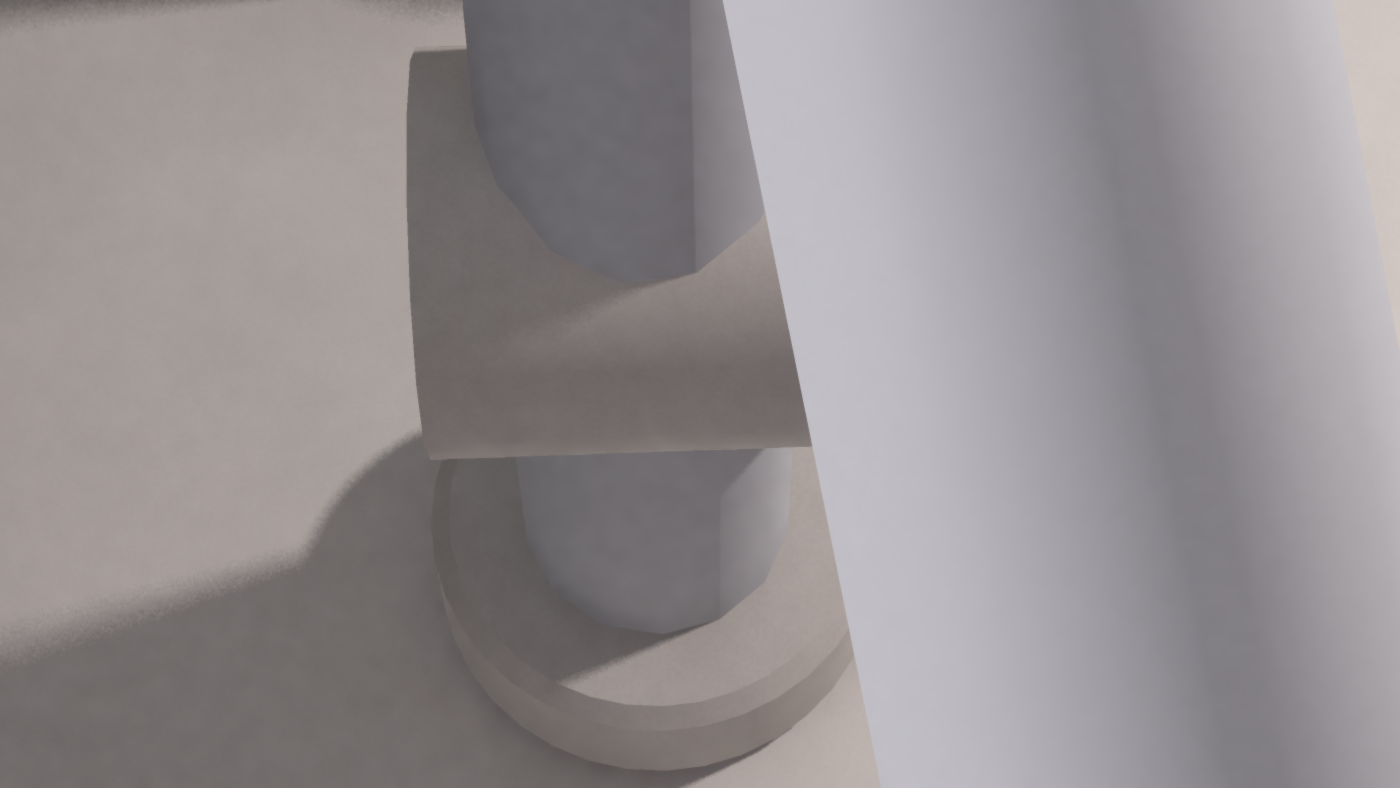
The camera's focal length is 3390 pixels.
**Question:** which is deeper the point at (630,471) or the point at (1220,694)
**Answer:** the point at (630,471)

**Question:** Find the distance between the point at (878,128) and the camera.
**Answer:** 29.7 cm

**Question:** please estimate depth for the point at (394,193)
**Answer:** 78.2 cm

**Question:** Taking depth into account, what's the distance between the point at (630,471) and the point at (18,533)?
**Answer:** 18.7 cm

**Question:** Report the depth difference of the point at (803,706) with respect to the point at (747,166).
**Answer:** 16.8 cm

